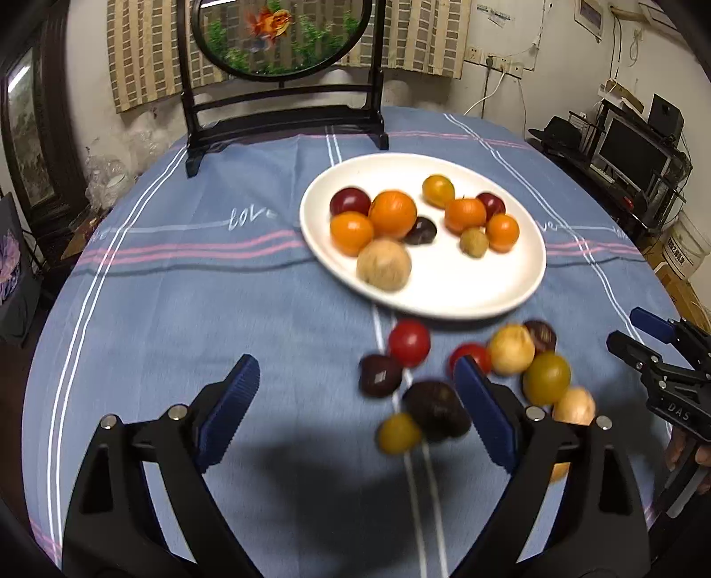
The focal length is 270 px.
1. Estimate depth: the tan round fruit at x=384, y=264.
Roughly 20.3 centimetres from the viewpoint.
2. Tell me the distance between the camera and the blue striped cloth at x=177, y=289.
I'd estimate 21.5 centimetres.
3. What distance is the surface at x=403, y=113 from the camera at?
56.4 centimetres, roughly.
4. Between the white plate at x=525, y=276 and the tan round fruit at x=384, y=264, how far is it?
approx 14.2 centimetres
5. Which object lies further away from the lens, the white plate at x=525, y=276 or the surface at x=506, y=362?
The white plate at x=525, y=276, I'd say.
6. From the camera, how far is the surface at x=198, y=277?
About 22.6 centimetres from the camera.
